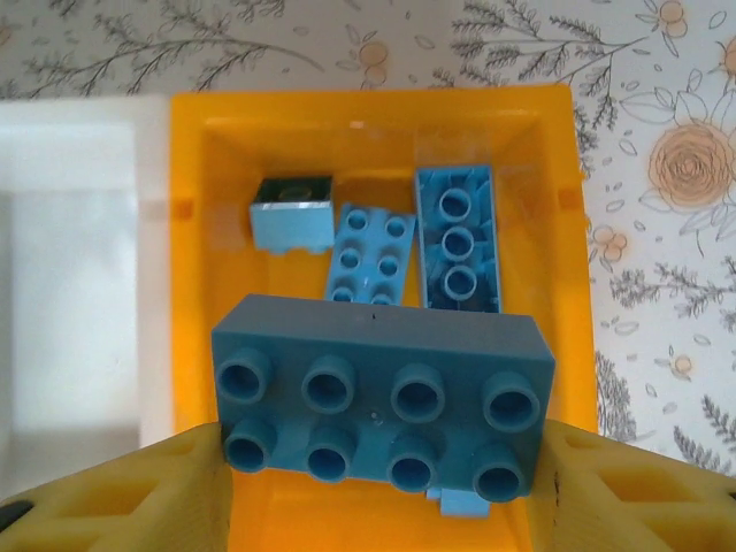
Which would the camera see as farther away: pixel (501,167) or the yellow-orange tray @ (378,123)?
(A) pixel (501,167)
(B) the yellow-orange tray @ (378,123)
(A)

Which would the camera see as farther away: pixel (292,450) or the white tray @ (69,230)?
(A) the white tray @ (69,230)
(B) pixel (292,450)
(A)

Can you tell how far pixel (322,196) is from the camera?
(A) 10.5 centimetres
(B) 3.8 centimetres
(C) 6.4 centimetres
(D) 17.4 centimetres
(D)

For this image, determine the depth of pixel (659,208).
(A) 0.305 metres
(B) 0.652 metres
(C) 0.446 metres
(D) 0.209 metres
(D)

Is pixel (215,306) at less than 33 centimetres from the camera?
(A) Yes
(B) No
(A)

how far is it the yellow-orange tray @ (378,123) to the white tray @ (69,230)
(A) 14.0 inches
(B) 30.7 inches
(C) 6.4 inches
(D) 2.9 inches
(C)

